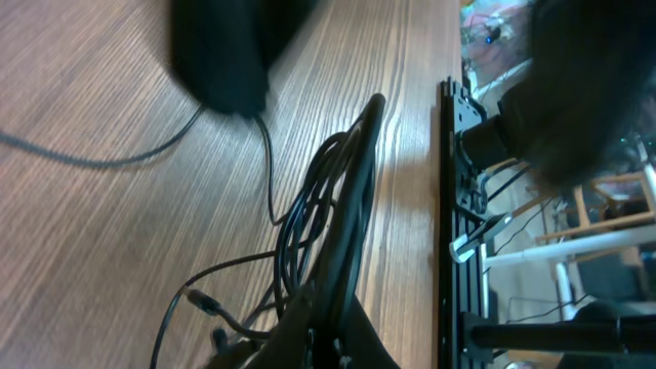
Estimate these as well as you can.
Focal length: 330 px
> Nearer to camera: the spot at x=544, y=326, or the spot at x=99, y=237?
Of the spot at x=544, y=326 and the spot at x=99, y=237, the shallower in depth is the spot at x=99, y=237.
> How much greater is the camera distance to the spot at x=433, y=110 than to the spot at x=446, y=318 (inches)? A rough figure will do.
Relative to the spot at x=446, y=318, the spot at x=433, y=110 is further back by 6 in.
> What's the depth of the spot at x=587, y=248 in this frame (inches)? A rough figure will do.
The distance from the camera to the spot at x=587, y=248 is 56 in.
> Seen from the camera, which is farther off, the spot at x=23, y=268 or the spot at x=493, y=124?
Out of the spot at x=23, y=268 and the spot at x=493, y=124, the one further from the camera is the spot at x=493, y=124.
